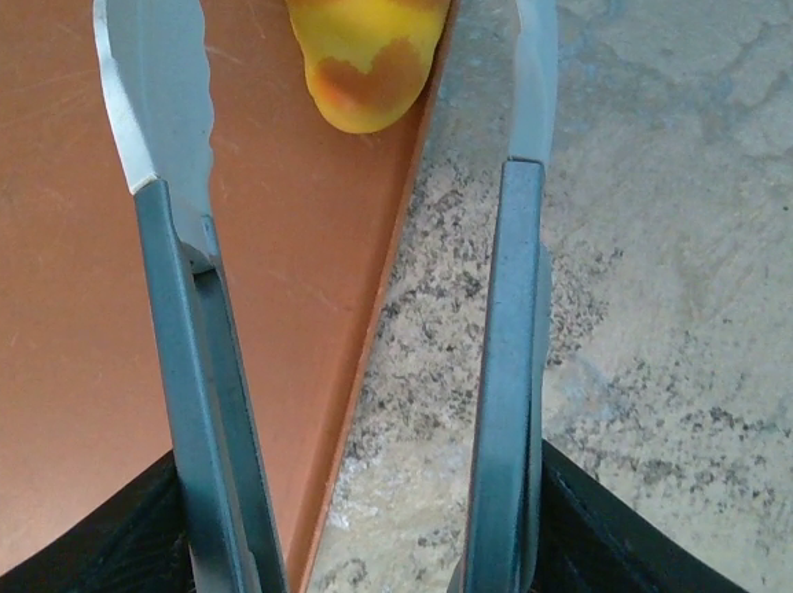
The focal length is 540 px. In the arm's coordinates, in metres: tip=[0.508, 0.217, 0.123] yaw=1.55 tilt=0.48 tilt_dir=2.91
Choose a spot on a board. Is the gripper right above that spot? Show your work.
Board: at (24, 229)
Where the gripper would land: (332, 366)
Offset right in the picture ≈ -0.109 m
Offset up in the picture ≈ 0.051 m
Picture right, in the arm's axes = (cos(yaw), sin(yaw)) = (cos(1.55), sin(1.55)) = (0.021, 1.000)
Picture up, in the arm's axes = (-sin(yaw), cos(yaw)) = (-1.000, 0.021)
Move = offset right × picture right + offset up × picture up = -0.109 × (0.021, 1.000) + 0.051 × (-1.000, 0.021) = (-0.053, -0.108) m
Goal = tip + move = (0.508, 0.217) + (-0.053, -0.108) = (0.455, 0.109) m
Length of the move = √((-0.053)² + (-0.108)²) = 0.120 m
Lined up (within 0.02 m)? 0.120 ≥ 0.02, so no
